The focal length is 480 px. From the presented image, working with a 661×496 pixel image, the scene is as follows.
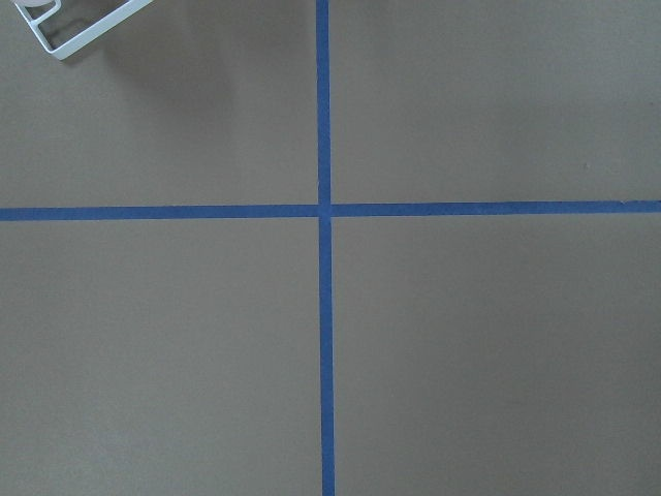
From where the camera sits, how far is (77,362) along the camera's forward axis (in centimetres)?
37.7

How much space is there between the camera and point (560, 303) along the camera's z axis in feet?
1.238

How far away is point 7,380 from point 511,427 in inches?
15.73

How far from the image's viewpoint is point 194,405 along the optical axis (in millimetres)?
378

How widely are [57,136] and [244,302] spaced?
0.637 feet

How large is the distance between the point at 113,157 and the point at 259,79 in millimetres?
129

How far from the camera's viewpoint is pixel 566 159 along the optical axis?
14.76 inches

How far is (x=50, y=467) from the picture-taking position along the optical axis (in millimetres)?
378

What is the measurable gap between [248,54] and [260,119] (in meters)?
0.051

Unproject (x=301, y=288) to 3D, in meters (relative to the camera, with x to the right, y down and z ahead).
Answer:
(-0.023, 0.030, 0.377)

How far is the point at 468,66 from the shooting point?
37.3 centimetres

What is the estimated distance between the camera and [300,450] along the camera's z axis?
0.379 m

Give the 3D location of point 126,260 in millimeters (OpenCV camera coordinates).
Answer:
(-160, 8, 376)

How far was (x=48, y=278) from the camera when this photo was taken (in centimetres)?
37.6

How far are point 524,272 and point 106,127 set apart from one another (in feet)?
1.130

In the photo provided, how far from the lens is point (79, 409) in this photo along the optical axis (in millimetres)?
378

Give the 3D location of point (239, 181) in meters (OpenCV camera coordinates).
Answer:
(-0.072, -0.054, 0.375)

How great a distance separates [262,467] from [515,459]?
0.657 feet
